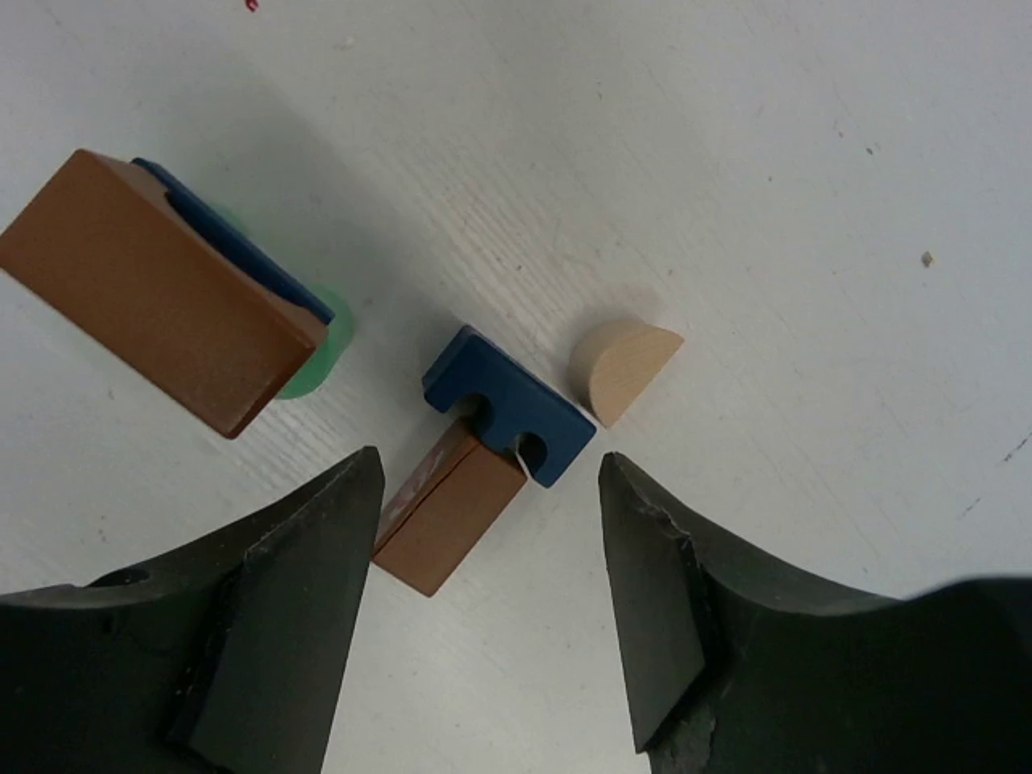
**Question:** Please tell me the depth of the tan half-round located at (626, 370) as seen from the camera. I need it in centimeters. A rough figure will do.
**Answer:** It's 23 centimetres away.

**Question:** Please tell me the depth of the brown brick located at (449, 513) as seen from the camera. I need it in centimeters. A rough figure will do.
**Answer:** It's 23 centimetres away.

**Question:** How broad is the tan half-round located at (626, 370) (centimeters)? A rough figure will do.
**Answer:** I'd say 4 centimetres.

